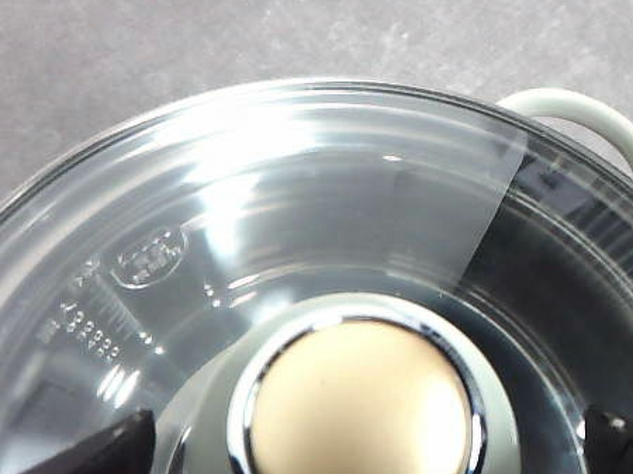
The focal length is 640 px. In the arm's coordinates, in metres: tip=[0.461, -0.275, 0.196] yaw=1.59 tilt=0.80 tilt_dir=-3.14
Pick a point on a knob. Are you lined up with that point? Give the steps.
Knob: at (360, 446)
Where the gripper would land if it went straight down: (370, 427)
Gap right in the image ≈ -0.001 m
Gap up in the image ≈ -0.008 m
Image right, in the arm's axes = (cos(yaw), sin(yaw)) = (cos(1.59), sin(1.59)) = (-0.019, 1.000)
Image up, in the arm's axes = (-sin(yaw), cos(yaw)) = (-1.000, -0.019)
Move = gap right · image right + gap up · image up = -0.001 · (-0.019, 1.000) + (-0.008) · (-1.000, -0.019) = (0.008, -0.001) m
New position = tip + move = (0.461, -0.275) + (0.008, -0.001) = (0.469, -0.276) m
Distance to move = √(0.008² + (-0.001)²) = 0.008 m
Lined up (within 0.02 m)? 0.008 < 0.02, so yes
